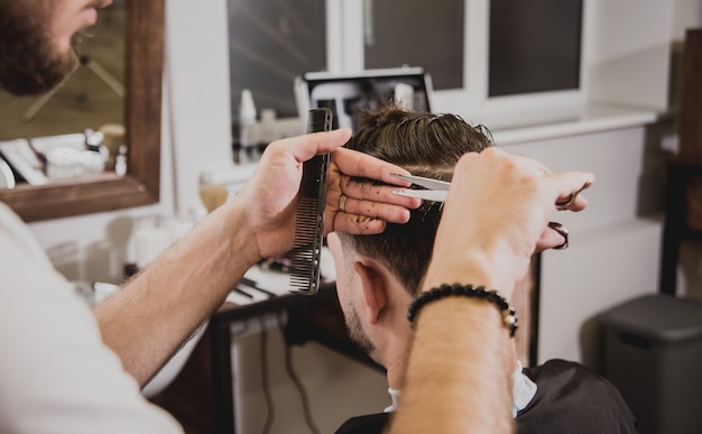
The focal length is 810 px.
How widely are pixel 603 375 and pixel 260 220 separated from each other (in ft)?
7.66

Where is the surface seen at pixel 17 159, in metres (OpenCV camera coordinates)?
(-0.85, -0.15, 2.06)

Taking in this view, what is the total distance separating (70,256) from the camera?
2.20 m

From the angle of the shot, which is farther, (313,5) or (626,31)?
(626,31)

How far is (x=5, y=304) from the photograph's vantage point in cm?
68

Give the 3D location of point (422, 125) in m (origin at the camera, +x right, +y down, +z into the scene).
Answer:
(0.11, -0.15, 1.28)

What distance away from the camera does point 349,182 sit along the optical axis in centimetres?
123

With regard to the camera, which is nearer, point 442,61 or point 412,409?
point 412,409

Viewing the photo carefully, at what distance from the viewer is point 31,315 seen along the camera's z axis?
69 cm

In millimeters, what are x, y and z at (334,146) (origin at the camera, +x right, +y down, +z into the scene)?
(-24, -106, 1204)

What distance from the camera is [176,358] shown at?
1883 millimetres

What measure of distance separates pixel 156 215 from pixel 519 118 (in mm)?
1779

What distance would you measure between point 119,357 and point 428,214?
0.53m

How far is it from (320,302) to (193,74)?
0.78 meters

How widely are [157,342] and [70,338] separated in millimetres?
576

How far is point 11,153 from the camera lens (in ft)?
6.72

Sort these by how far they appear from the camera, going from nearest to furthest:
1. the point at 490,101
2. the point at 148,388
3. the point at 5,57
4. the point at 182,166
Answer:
the point at 5,57
the point at 148,388
the point at 182,166
the point at 490,101

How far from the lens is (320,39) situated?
2.84 metres

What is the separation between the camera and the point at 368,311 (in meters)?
1.31

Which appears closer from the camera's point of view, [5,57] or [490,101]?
[5,57]

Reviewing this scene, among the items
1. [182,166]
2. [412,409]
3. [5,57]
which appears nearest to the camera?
[412,409]

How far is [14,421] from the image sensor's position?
65 centimetres

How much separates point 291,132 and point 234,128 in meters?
0.19
